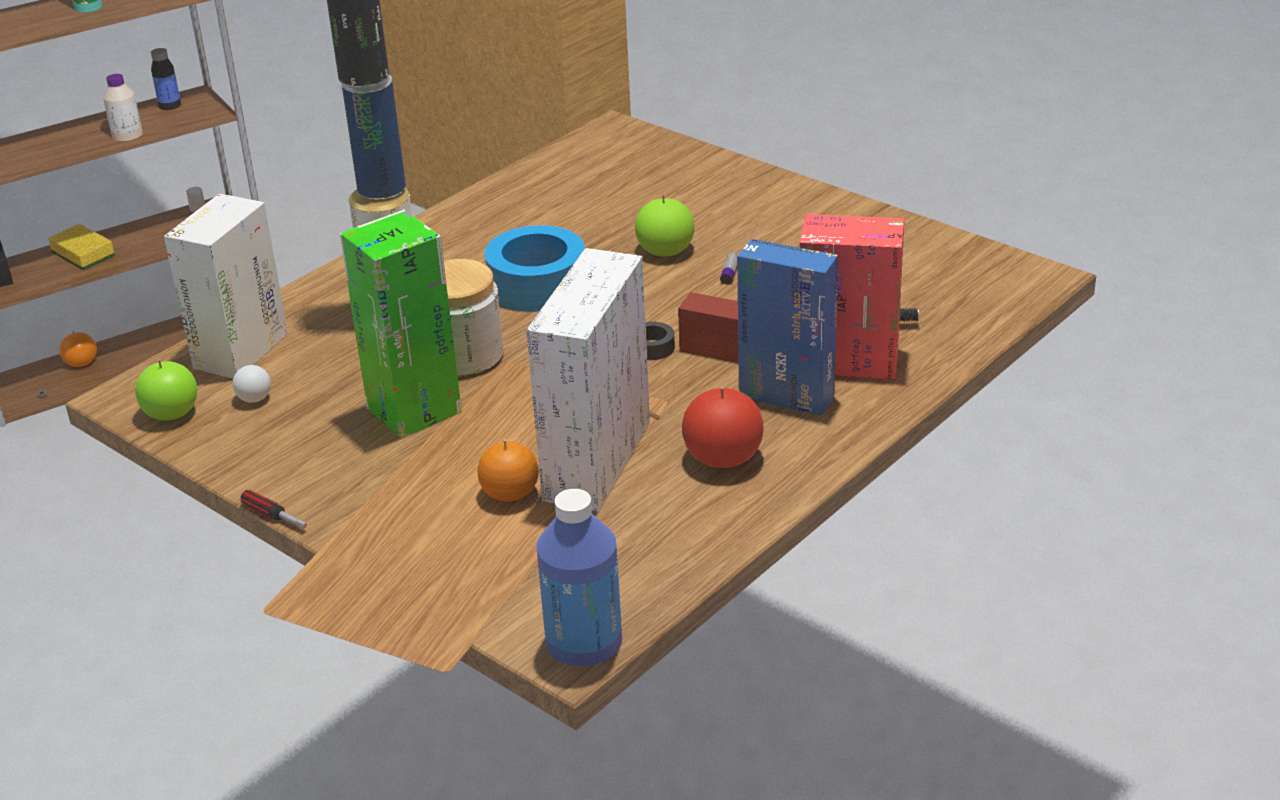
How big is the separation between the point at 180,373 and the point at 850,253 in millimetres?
704

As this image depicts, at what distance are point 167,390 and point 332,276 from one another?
0.326 m

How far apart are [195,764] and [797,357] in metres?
1.304

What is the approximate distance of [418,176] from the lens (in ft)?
13.101

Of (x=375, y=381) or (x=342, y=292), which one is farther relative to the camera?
(x=342, y=292)

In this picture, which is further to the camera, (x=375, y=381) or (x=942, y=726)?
(x=942, y=726)

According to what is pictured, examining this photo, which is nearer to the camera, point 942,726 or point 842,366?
point 842,366

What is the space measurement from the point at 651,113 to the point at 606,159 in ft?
6.877

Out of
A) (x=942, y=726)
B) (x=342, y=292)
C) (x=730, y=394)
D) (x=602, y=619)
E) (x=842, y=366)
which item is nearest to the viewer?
(x=602, y=619)

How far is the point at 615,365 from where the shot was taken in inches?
67.03

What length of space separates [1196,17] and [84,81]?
294.1 centimetres

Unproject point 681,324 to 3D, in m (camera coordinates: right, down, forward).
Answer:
(0.045, -0.082, 1.931)

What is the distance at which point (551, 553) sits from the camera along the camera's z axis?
1493 millimetres

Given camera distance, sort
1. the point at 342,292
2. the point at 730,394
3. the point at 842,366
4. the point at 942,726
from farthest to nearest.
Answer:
the point at 942,726 > the point at 342,292 > the point at 842,366 > the point at 730,394

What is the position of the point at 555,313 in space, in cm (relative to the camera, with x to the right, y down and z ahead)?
(-7.8, -8.0, 164.9)

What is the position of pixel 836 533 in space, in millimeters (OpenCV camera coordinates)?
(333, 226, 3026)

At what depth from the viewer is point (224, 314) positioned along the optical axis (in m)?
1.894

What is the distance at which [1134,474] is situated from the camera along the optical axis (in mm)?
3126

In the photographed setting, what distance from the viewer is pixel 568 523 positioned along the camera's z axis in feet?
4.873

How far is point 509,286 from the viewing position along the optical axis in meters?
2.020

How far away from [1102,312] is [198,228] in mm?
2183

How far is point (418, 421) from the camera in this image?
72.48 inches

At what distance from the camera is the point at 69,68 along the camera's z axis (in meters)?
4.766
